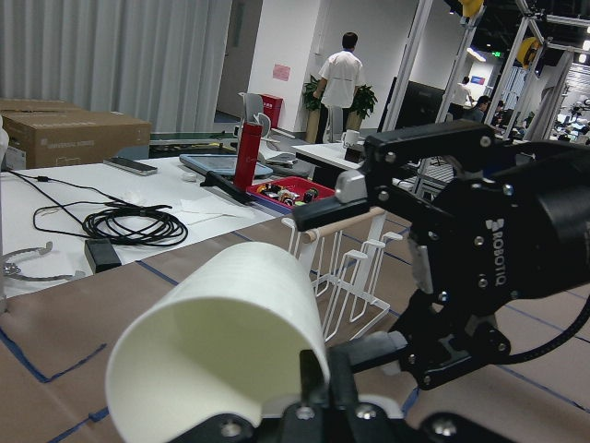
Depth reading at the spot at pixel (332,286) (cm)? Answer: 78.8
Estimate the camera's range to the spot at pixel (22,24). [cm] Answer: 302.5
Which is the far one, the spot at pixel (151,182) or the spot at pixel (28,265)? Answer: spot at pixel (151,182)
Out of the spot at pixel (48,292) and the spot at pixel (219,278), which one is the farther away? Answer: spot at pixel (48,292)
Camera distance of the spot at pixel (283,205) (cm)? Answer: 128.6
In the actual world, the spot at pixel (219,278) is how far from the spot at pixel (48,292) (cm)? Answer: 54.0
